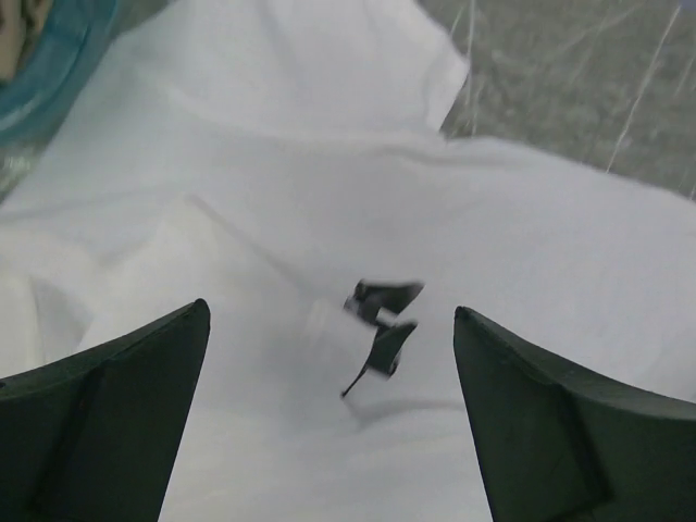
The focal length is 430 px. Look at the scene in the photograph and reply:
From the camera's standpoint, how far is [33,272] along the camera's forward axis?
25.7cm

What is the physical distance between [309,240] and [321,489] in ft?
0.63

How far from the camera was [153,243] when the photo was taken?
27.8 cm

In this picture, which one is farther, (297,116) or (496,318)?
(496,318)

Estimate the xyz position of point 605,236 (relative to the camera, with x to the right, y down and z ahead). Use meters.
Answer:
(0.248, -0.026, 0.405)

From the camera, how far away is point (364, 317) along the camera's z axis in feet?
1.08

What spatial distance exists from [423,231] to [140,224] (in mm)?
206

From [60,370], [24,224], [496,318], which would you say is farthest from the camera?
[496,318]

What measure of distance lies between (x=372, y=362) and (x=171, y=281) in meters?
0.16

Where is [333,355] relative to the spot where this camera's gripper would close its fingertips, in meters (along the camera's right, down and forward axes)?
(-0.004, 0.051, 0.172)

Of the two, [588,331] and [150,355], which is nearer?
[150,355]

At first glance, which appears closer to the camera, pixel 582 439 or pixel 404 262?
pixel 582 439

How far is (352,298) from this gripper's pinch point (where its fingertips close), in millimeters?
176

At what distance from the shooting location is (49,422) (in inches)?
2.81

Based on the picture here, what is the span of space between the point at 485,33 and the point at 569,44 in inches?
3.55

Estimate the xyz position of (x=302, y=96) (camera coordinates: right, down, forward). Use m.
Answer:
(-0.031, -0.120, 0.305)

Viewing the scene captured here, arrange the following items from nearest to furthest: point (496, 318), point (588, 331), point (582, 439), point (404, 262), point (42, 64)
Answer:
point (582, 439) < point (42, 64) < point (404, 262) < point (496, 318) < point (588, 331)

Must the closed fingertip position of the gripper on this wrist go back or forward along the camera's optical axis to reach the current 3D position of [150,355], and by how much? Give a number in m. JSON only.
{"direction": "back", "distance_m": 0.043}

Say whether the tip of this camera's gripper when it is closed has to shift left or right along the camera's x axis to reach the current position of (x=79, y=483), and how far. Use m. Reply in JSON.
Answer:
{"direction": "left", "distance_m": 0.045}

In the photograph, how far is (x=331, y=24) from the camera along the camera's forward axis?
309mm

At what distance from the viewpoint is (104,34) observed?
8.00 inches

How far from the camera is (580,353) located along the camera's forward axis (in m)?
0.40

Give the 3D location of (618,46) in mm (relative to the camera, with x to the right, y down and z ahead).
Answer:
(258, -206, 399)

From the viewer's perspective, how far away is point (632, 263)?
0.42 meters

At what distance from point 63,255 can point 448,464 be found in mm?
332

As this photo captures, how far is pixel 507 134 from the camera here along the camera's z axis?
0.36 m

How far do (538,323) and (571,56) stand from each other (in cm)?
24.4
